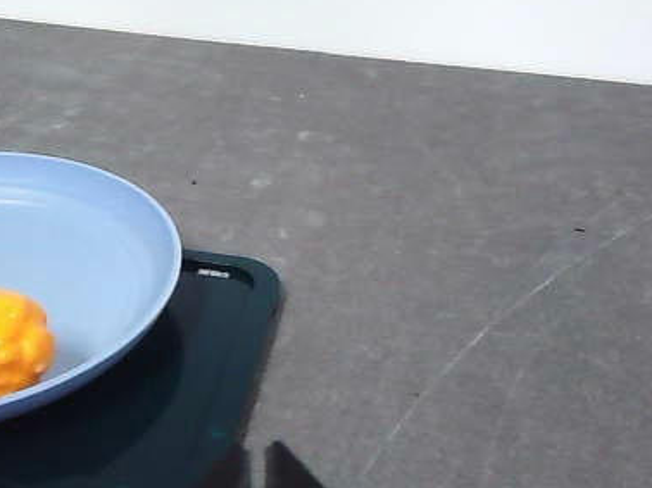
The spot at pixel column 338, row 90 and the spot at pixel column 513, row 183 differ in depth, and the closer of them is the spot at pixel column 513, row 183.
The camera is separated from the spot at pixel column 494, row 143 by 57.4 centimeters.
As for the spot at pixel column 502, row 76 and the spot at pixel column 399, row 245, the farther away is the spot at pixel column 502, row 76.
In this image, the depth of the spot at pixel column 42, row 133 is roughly 52.1 centimeters.
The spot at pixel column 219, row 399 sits 30.6 centimeters from the camera.
